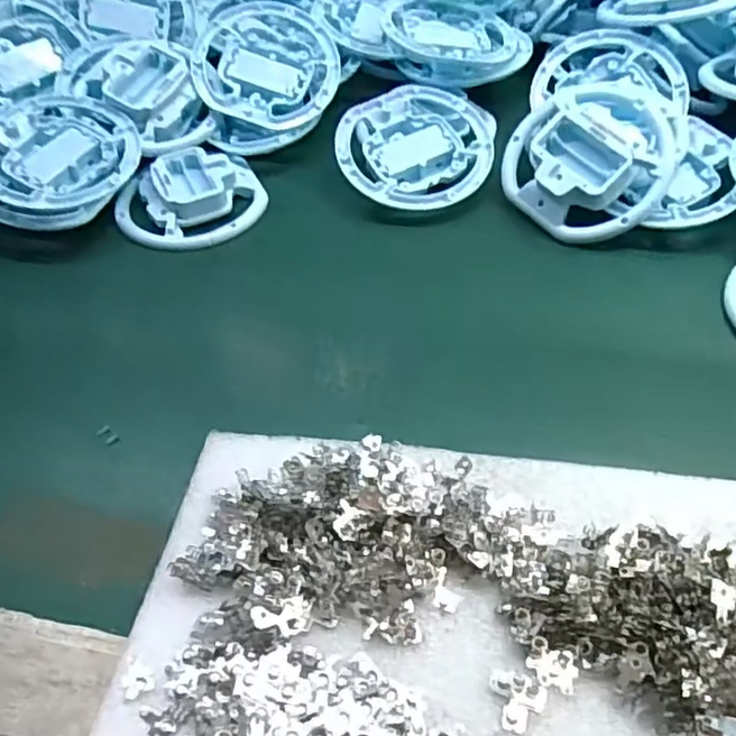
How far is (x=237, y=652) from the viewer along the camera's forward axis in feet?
0.91

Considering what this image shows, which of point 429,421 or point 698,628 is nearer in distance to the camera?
point 698,628

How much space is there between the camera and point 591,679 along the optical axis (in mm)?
272

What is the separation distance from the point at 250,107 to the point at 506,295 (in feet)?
0.80

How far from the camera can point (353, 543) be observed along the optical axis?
11.67 inches

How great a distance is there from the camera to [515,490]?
32.5 centimetres

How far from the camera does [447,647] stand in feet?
0.93

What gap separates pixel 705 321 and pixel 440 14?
0.34m

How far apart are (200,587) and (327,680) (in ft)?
0.22

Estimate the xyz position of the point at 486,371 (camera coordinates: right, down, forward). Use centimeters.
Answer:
(6.6, 0.2, 39.4)

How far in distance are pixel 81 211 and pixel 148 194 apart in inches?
1.79

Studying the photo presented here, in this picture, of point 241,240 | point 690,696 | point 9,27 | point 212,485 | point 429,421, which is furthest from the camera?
point 9,27

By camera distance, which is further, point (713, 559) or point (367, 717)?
point (713, 559)

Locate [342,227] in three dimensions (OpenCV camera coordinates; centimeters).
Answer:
(-1.6, -9.2, 46.0)

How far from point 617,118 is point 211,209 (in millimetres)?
273

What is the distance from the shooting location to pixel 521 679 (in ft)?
0.89

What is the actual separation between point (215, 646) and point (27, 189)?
1.075 feet

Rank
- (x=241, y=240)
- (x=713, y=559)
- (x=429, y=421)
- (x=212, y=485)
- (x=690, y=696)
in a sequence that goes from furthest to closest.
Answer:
(x=241, y=240)
(x=429, y=421)
(x=212, y=485)
(x=713, y=559)
(x=690, y=696)

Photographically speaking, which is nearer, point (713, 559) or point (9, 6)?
point (713, 559)

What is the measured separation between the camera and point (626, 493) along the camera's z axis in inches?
12.79

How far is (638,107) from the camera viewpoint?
454 millimetres

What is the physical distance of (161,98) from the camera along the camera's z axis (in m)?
0.50

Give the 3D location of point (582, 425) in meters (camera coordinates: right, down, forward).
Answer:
(0.116, 0.031, 0.383)
